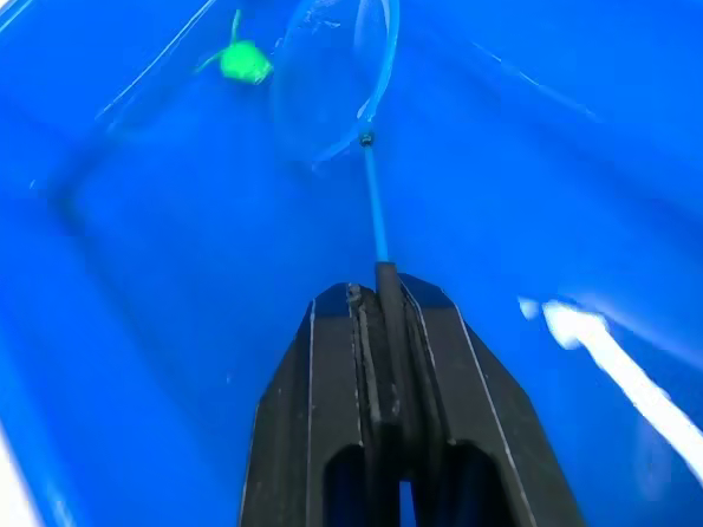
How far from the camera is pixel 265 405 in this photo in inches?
2.48

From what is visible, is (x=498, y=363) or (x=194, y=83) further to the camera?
(x=194, y=83)

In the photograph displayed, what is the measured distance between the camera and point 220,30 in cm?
20.1

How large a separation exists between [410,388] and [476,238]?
0.095 metres

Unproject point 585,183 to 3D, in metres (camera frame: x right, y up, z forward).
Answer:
(0.074, 0.025, 0.146)

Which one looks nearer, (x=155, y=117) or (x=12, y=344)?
(x=12, y=344)

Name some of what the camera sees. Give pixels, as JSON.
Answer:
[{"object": "net", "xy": [338, 72]}]

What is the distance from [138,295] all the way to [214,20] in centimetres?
12.2

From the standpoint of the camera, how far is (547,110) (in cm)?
15.4

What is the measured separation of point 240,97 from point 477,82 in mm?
98

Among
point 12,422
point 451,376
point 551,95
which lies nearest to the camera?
point 451,376

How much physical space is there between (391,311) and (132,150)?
17.2 centimetres

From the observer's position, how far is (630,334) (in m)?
0.130

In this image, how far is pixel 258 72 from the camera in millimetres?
185

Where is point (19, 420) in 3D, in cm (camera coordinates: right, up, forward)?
(-7.8, -3.7, 10.8)

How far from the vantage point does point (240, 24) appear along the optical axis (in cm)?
20.2

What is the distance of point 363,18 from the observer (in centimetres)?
15.8

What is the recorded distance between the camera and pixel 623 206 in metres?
0.141
